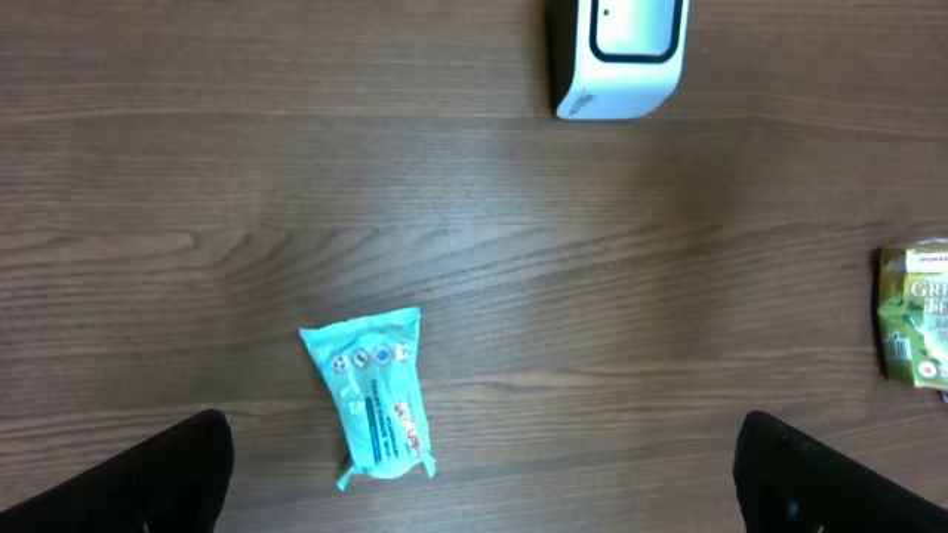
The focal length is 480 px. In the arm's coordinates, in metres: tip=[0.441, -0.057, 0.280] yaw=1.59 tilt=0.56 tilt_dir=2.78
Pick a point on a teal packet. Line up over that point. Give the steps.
Teal packet: pixel (363, 348)
Where the gripper would land: (392, 333)
Offset right in the picture ≈ -0.021 m
Offset up in the picture ≈ -0.011 m
Picture right, in the arm's axes = (cos(yaw), sin(yaw)) = (cos(1.59), sin(1.59)) = (-0.019, 1.000)
Picture up, in the arm's axes = (-sin(yaw), cos(yaw)) = (-1.000, -0.019)
Move = offset right × picture right + offset up × picture up = -0.021 × (-0.019, 1.000) + (-0.011) × (-1.000, -0.019) = (0.011, -0.021) m
Goal = tip + move = (0.441, -0.057) + (0.011, -0.021) = (0.452, -0.078) m
Distance to move = √(0.011² + (-0.021)²) = 0.024 m
Lined up to begin with (within 0.02 m)? 0.024 ≥ 0.02, so no
